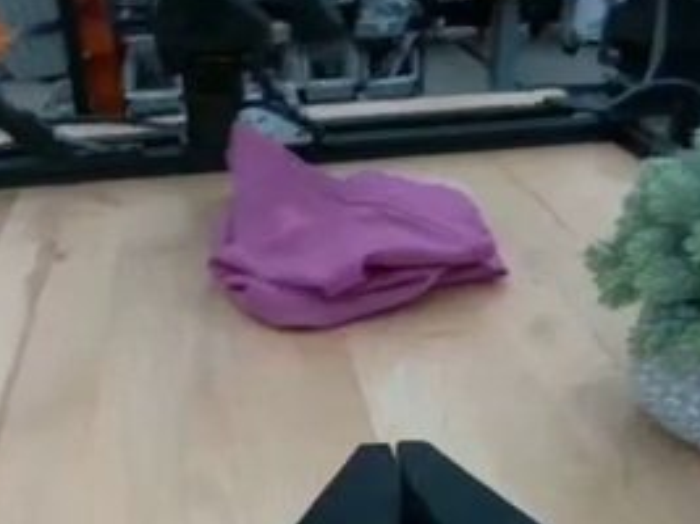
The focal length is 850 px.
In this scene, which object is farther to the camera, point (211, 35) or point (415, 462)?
point (211, 35)

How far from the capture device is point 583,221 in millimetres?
668

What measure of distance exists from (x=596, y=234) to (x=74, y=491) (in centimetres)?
42.0

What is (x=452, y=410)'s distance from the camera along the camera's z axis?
44.8cm

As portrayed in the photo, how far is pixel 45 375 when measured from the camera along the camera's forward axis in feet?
1.566

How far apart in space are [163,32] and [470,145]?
1.198ft

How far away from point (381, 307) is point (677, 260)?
206 mm

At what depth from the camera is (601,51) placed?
3209mm

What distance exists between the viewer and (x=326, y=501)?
0.276 feet

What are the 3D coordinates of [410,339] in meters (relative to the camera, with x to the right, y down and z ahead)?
(0.035, 0.047, 0.511)

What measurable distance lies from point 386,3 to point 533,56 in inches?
43.41

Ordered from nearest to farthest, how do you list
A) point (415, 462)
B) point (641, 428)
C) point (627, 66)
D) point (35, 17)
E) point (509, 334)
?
point (415, 462)
point (641, 428)
point (509, 334)
point (627, 66)
point (35, 17)

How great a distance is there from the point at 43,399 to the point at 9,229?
25.6 centimetres

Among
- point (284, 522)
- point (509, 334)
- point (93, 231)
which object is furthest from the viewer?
point (93, 231)

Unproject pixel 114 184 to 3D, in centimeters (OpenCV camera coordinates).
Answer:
(-20.9, -6.7, 75.5)

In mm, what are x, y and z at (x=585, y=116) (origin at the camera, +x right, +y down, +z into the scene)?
(224, -137, 841)

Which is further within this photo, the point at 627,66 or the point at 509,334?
the point at 627,66

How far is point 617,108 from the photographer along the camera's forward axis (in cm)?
82.8

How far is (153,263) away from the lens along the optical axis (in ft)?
1.999

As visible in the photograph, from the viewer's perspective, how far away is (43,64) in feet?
11.338

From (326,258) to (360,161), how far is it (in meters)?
0.276

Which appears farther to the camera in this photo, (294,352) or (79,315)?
(79,315)

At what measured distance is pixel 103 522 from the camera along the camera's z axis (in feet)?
1.216
